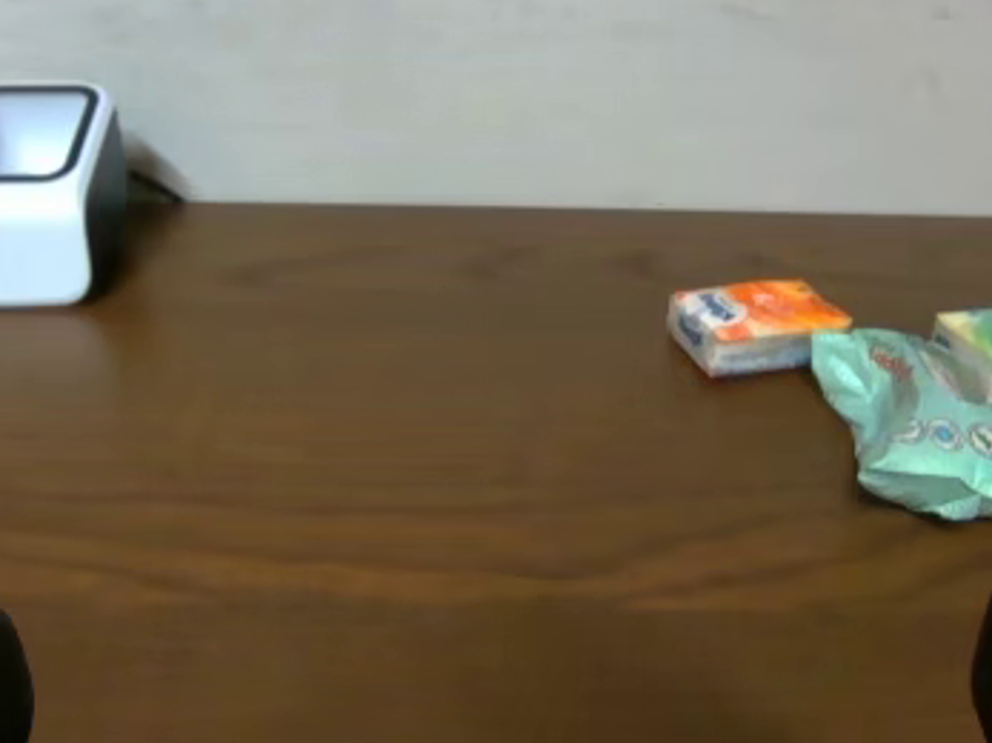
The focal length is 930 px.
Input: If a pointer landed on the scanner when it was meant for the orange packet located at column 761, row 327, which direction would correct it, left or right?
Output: Right.
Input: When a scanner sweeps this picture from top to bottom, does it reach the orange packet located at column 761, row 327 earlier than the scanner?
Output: No.
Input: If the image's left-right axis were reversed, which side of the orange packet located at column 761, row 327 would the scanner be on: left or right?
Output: Right.
